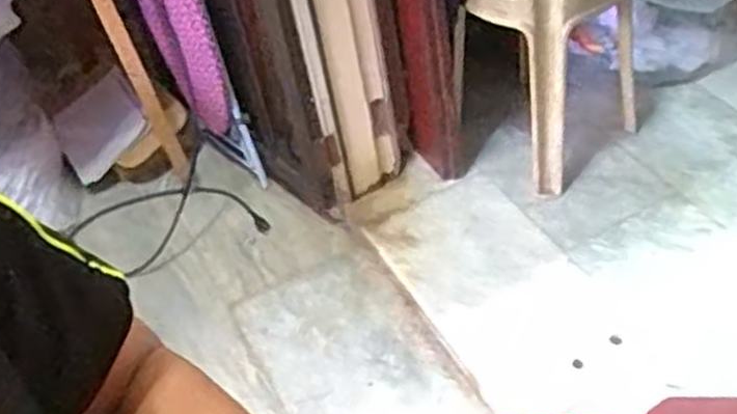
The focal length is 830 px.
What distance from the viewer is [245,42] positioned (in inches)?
66.15

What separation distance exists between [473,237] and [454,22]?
0.42 meters

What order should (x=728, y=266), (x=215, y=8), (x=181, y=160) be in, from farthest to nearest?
(x=181, y=160), (x=215, y=8), (x=728, y=266)

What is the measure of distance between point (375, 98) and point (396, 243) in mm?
296

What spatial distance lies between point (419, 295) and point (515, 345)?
0.21 metres

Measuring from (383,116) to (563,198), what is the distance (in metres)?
0.41

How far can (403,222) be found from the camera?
1709 millimetres

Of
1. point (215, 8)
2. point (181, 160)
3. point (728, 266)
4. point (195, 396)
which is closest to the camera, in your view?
point (195, 396)

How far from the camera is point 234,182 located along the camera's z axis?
195.1 centimetres

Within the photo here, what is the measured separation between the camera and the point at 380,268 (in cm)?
166.2

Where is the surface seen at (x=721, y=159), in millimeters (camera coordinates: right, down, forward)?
(786, -107, 1755)

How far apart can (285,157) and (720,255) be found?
942mm

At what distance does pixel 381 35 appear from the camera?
169.0cm

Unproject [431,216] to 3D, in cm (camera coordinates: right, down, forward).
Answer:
(13.5, 2.1, 171.0)

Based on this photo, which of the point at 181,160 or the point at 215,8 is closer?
the point at 215,8

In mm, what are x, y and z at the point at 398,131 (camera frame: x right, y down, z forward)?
(70, -160, 1791)

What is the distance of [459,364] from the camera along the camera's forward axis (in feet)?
4.86

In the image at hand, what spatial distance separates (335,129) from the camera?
65.12 inches

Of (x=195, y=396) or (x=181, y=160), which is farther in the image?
(x=181, y=160)

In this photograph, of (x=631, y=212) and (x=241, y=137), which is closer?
(x=631, y=212)

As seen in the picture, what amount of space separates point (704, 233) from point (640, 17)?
0.52 metres

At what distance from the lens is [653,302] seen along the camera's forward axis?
149.0cm

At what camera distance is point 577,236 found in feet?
5.31
